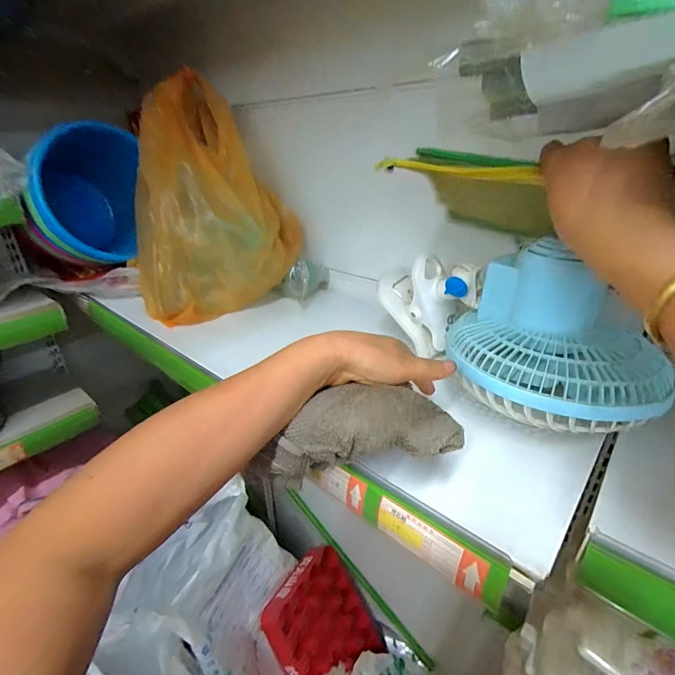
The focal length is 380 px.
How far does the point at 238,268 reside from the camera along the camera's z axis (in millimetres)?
624

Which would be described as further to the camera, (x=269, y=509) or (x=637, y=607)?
(x=269, y=509)

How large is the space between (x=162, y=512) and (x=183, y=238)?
0.438 m

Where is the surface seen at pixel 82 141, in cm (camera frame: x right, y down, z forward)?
(-47.1, -36.3, 70.7)

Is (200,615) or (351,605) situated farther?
(351,605)

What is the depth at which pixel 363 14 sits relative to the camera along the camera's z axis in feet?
3.373

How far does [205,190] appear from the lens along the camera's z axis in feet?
1.862

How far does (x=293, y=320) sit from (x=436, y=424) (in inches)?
17.53

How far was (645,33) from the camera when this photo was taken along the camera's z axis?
21.6 centimetres

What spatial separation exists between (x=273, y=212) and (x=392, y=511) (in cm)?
52.3

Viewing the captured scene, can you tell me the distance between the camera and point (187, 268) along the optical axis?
59.5cm

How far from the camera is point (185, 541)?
110.7 centimetres

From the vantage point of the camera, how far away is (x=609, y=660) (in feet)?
1.031

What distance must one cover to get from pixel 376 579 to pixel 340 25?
64.53 inches

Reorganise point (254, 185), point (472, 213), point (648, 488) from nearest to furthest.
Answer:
point (648, 488), point (472, 213), point (254, 185)

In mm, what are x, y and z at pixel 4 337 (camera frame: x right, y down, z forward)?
(-693, -1, 796)

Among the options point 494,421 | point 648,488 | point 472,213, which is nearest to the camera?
point 648,488

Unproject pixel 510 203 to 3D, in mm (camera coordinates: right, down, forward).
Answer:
(212, -164, 468)

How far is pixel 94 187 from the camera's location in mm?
748

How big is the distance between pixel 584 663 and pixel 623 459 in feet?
0.581

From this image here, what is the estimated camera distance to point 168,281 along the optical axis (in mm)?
624

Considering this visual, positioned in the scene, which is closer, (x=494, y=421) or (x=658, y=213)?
(x=658, y=213)

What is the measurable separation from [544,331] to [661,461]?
0.160 m
